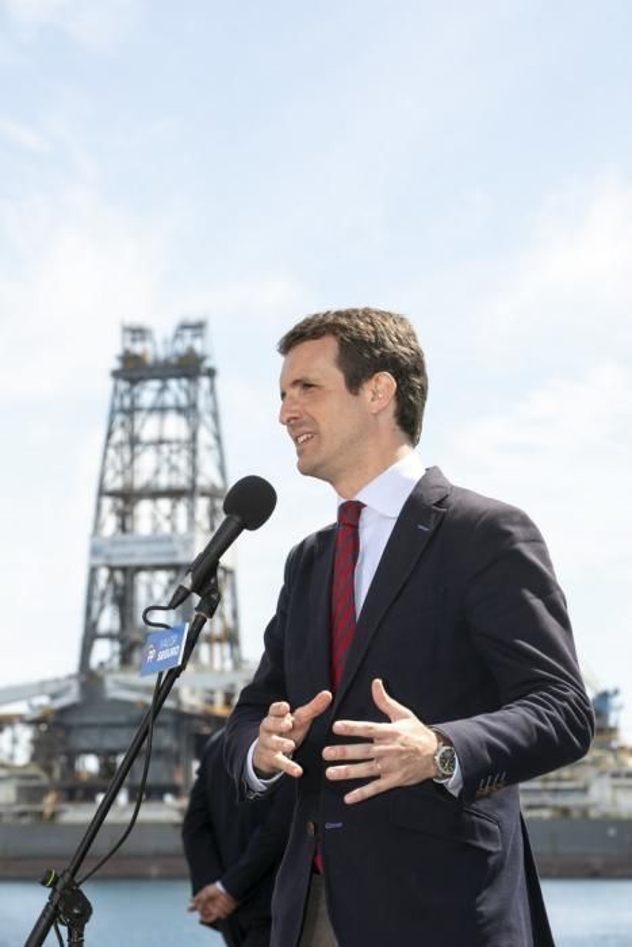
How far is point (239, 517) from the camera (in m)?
3.389
